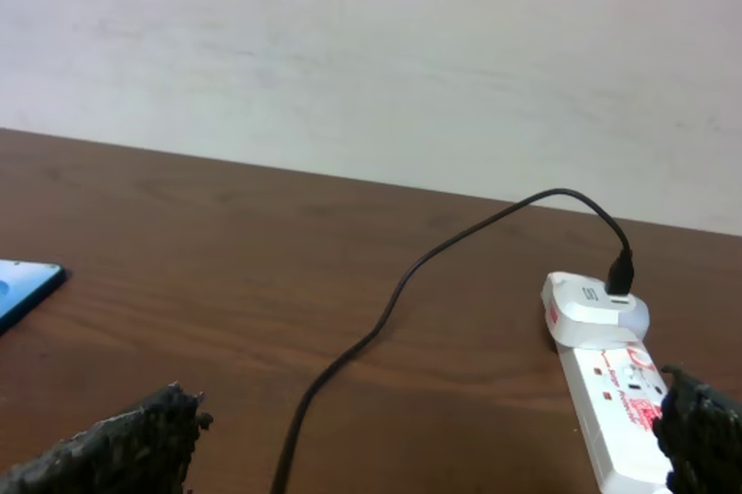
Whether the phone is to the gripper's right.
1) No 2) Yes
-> 1)
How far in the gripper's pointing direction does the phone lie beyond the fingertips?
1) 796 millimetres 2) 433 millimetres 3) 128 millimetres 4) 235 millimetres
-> 4)
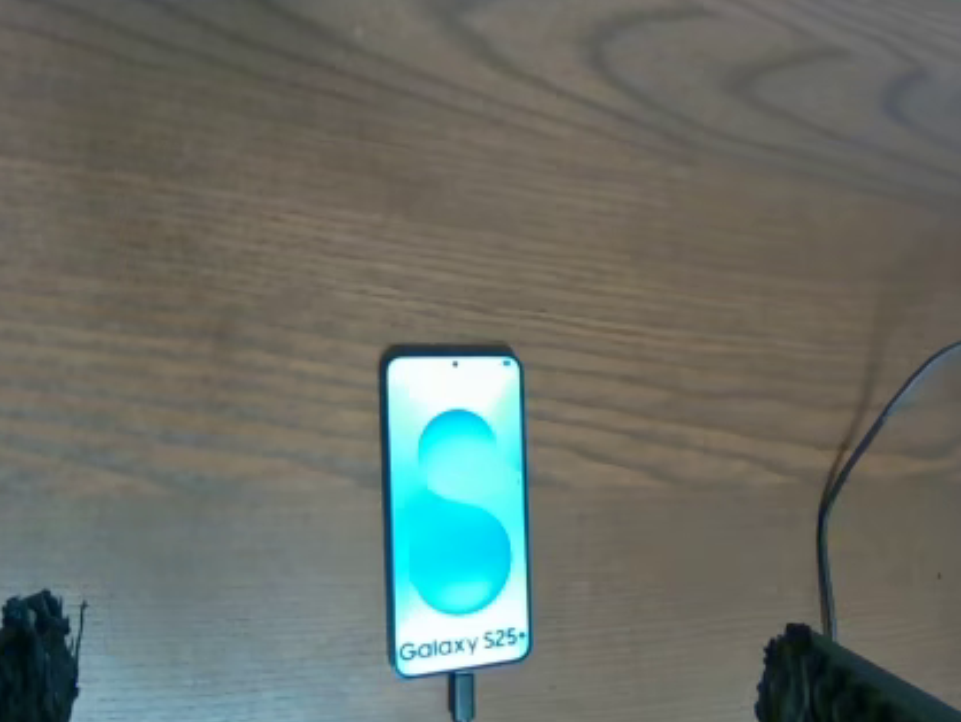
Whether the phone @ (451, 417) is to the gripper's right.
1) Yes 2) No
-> 1)
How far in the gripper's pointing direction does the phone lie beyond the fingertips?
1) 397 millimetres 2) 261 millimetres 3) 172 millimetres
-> 2)
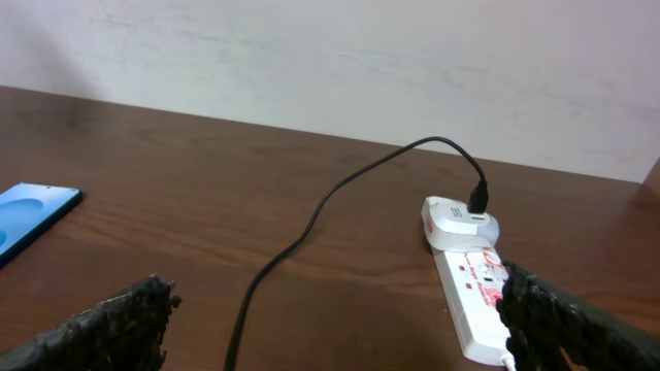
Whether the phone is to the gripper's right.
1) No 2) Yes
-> 1)
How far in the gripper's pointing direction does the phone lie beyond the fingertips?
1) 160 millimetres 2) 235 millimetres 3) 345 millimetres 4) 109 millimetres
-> 2)
